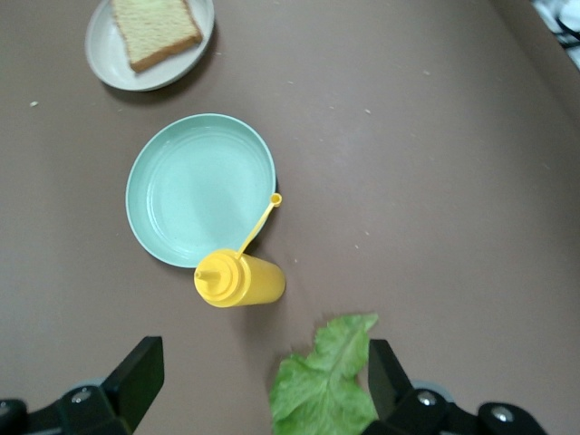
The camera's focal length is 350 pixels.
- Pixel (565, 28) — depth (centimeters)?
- 39.8 centimeters
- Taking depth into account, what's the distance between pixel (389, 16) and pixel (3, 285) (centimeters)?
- 64.7 centimeters
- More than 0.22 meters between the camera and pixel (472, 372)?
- Yep
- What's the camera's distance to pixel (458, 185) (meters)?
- 0.403 meters
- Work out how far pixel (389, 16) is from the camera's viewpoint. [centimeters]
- 46.6 centimeters
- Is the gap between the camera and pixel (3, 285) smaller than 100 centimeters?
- Yep
